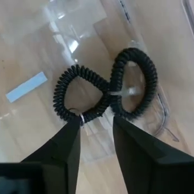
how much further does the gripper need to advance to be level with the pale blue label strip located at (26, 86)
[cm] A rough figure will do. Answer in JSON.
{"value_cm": 6}

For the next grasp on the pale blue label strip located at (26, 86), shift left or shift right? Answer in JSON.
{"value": "left"}

